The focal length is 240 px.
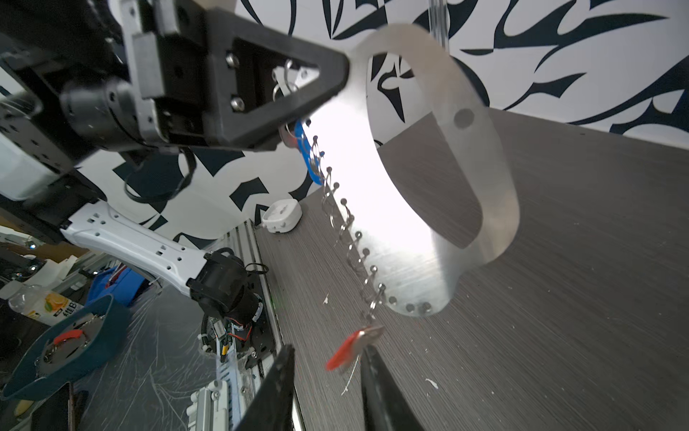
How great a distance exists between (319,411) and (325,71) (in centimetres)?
38.6

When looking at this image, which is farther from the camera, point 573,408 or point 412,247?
point 573,408

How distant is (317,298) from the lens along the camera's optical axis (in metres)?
0.46

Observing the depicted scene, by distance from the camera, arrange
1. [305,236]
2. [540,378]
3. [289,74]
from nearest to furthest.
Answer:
[289,74] → [540,378] → [305,236]

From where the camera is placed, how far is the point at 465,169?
116mm

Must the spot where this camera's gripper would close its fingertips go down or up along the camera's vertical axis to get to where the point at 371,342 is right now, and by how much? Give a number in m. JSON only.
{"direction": "down", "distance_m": 0.129}

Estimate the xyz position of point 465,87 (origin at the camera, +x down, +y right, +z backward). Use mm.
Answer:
(-57, 64, -112)

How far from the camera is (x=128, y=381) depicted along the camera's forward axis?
1.626 ft

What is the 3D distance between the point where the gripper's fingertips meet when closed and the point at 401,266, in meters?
0.06

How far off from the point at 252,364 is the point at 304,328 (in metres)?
0.10

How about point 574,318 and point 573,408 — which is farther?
point 574,318

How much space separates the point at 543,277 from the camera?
0.34 metres

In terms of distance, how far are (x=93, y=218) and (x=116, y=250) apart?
56 mm

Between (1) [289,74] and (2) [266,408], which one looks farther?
(1) [289,74]

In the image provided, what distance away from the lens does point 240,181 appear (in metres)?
0.68

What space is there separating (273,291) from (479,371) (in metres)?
0.37

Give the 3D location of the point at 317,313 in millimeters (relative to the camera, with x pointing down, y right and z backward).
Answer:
(163, -21, -437)

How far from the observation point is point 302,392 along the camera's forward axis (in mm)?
361

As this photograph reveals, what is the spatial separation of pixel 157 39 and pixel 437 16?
0.80m

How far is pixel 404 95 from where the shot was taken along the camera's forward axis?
2.475 feet

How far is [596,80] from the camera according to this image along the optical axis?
1.515 ft

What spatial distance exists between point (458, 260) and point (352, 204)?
6.2 centimetres

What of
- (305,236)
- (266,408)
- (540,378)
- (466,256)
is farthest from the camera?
(305,236)

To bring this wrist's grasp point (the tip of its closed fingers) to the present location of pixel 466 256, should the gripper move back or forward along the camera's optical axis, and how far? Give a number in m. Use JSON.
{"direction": "forward", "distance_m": 0.026}

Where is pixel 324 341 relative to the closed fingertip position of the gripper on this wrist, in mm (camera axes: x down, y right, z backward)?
(140, -5, -304)

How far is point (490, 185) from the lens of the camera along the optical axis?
0.11 metres

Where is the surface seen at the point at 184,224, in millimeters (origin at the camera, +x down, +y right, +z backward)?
(16, -401, -672)
